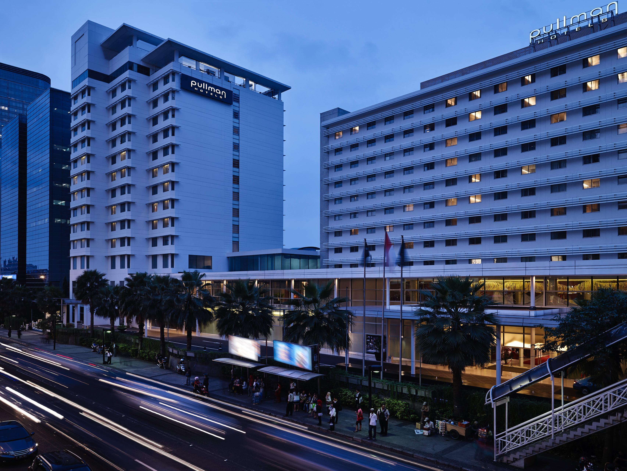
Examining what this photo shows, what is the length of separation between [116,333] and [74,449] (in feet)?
140

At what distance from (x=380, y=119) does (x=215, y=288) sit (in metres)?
39.4

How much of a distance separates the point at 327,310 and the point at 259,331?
8836mm

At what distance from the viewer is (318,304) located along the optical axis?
3234 centimetres

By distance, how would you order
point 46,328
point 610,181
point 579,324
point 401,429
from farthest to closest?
point 46,328, point 610,181, point 401,429, point 579,324

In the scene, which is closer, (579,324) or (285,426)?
(579,324)

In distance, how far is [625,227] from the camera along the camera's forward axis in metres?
52.6

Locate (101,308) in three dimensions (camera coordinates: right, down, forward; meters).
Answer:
(-28.79, 9.84, 60.78)

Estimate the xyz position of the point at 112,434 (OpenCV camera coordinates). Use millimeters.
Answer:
(-11229, 11121, 25031)

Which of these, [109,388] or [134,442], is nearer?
[134,442]

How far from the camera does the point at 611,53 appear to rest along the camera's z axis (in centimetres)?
5391

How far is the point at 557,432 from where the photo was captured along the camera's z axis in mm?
20031

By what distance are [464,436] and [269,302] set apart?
29.5 meters

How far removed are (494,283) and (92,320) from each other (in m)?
55.9

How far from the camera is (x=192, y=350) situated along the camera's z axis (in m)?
50.1

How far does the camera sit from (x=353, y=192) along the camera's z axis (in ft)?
259

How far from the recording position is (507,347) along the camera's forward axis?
4328cm

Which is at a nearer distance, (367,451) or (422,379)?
(367,451)

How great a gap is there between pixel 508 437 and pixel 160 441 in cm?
1801

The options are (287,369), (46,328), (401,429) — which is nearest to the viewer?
(401,429)

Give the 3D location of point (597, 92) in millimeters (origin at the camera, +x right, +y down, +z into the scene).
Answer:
(34912, -17529, 55031)

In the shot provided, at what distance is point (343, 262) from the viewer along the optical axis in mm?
79188

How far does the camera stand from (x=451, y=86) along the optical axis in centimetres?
6725
